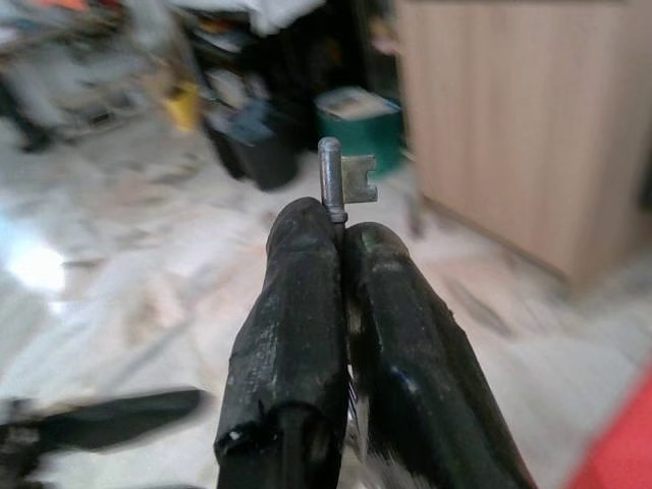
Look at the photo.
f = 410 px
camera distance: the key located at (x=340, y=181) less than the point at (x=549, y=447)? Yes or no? Yes
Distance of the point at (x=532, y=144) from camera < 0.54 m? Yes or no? No
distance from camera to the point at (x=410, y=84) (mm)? 1145
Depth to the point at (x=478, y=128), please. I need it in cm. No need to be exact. 101
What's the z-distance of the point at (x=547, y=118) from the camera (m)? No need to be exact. 0.84
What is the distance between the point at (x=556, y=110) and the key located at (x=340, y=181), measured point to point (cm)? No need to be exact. 89
